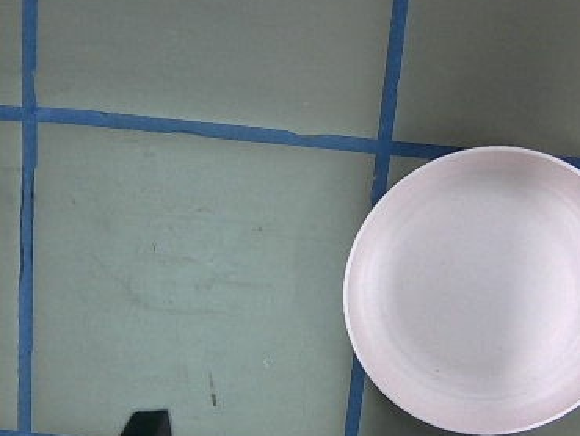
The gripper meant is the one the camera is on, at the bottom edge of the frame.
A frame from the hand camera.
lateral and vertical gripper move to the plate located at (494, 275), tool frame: 3.4 inches right, 2.0 inches down
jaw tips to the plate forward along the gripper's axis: 13.5 inches
